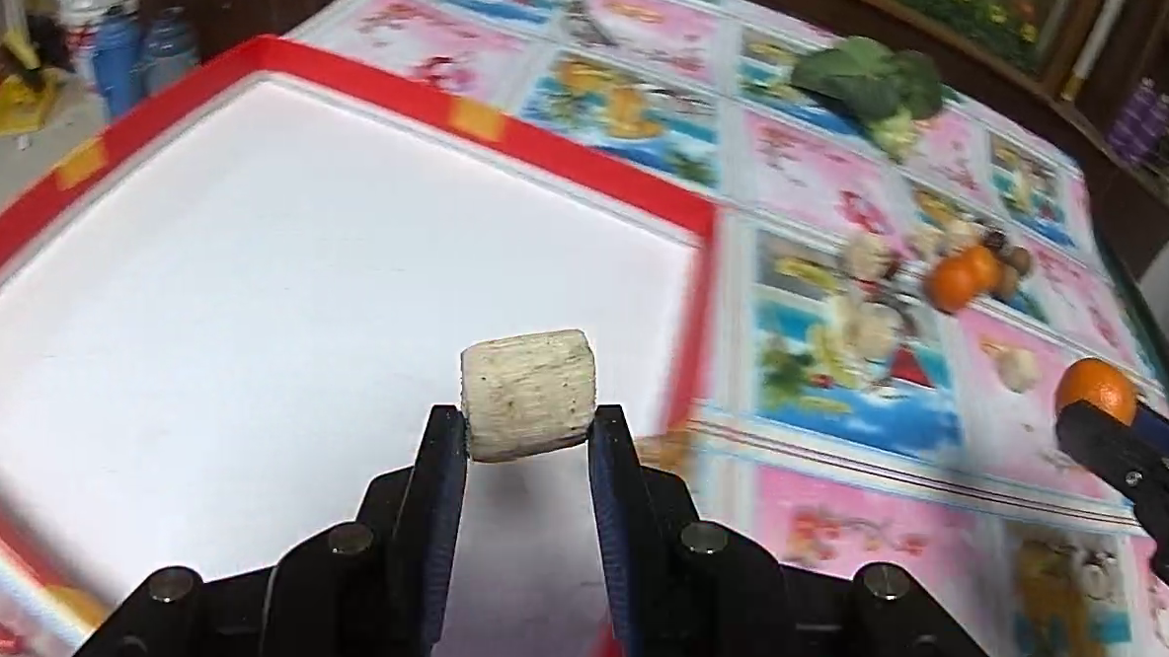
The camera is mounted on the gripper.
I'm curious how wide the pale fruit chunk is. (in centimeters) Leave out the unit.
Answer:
3
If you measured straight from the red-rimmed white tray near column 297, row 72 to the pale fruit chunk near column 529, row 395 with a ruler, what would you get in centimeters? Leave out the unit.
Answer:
25
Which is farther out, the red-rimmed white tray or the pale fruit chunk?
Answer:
red-rimmed white tray
